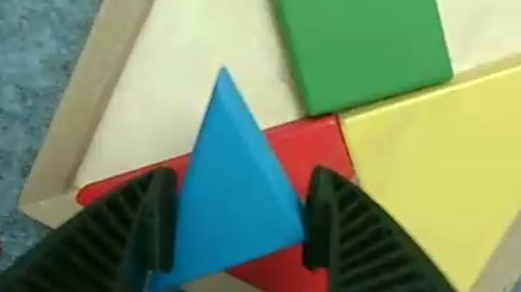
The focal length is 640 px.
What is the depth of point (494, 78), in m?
0.145
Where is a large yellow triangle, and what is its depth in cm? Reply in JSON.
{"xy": [476, 154], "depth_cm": 14.9}
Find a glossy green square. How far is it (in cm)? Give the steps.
Position in the image: (359, 21)
Opposite edges: (284, 47), (436, 4)
Span in pixels = sqrt((436 - 284)^2 + (47 - 4)^2) = 158 px
Physical span ≈ 3.5 cm
Distance from the camera = focal length * physical span / span in pixels = 640 * 3.5 / 158 = 14.2 cm
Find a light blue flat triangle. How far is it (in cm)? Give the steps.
Position in the image: (228, 168)
Opposite edges: (186, 178), (301, 212)
Span in pixels = sqrt((301 - 186)^2 + (212 - 178)^2) = 120 px
Physical span ≈ 2.1 cm
Distance from the camera = focal length * physical span / span in pixels = 640 * 2.1 / 120 = 11.2 cm
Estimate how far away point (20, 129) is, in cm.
16.6
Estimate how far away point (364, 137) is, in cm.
14.9
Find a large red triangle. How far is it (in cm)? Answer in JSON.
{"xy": [318, 141], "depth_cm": 14.9}
